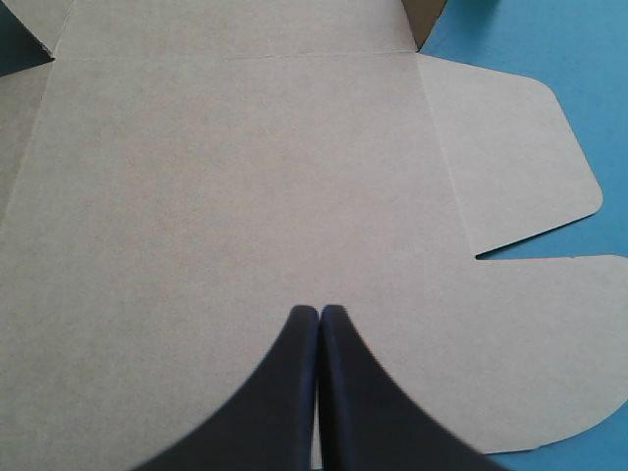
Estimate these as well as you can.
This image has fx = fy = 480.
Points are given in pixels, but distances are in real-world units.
How far would I have to move to get from the spot at pixel column 481, row 284 to the spot at pixel column 392, row 436 in a straight line? Answer in a sentence. -> It's about 226 millimeters.
distance from the spot at pixel column 156, row 294 to the spot at pixel column 480, row 338? Answer in a sentence. -> My estimate is 175 millimeters.
Estimate how far from the lens the spot at pixel column 296, row 183 is. Tell me briefly. -> Around 310 millimeters.
Camera-to-spot at pixel column 392, row 436 range? Answer in a sentence. -> The depth is 68 millimeters.
Could you estimate how far the spot at pixel column 156, row 294 is from the camera? Tell me briefly. -> 264 millimeters from the camera.
How much distance lies between the spot at pixel column 296, row 183 and the spot at pixel column 199, row 163, point to point? Tell me briefly. -> Best guess: 65 millimeters.
Which object lies further away from the lens, the spot at pixel column 199, row 163 or the spot at pixel column 594, row 45? Answer in a sentence. -> The spot at pixel column 594, row 45 is deeper.
